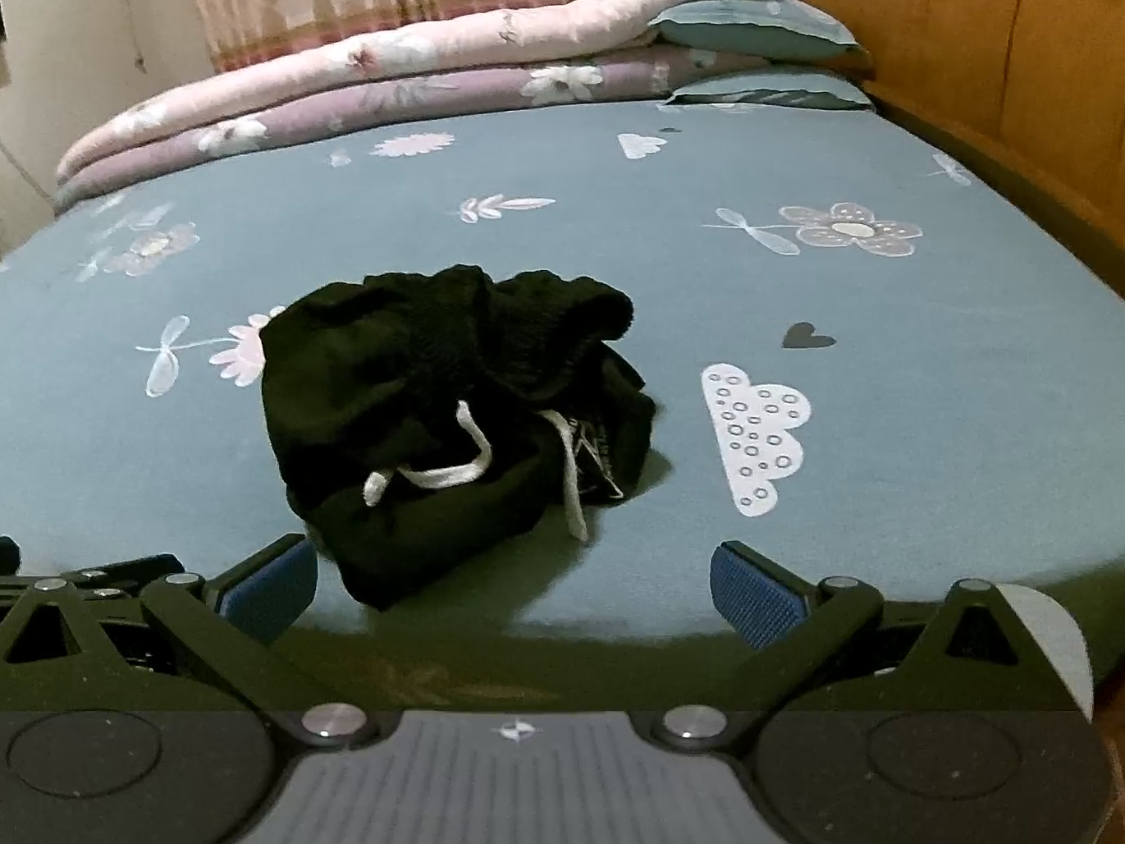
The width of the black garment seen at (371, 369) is 21.2 centimetres.
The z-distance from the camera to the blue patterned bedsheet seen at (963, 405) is 33.6 centimetres.
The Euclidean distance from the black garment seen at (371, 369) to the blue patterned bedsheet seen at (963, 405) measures 37.6 centimetres.
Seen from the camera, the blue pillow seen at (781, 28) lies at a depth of 90.2 centimetres.
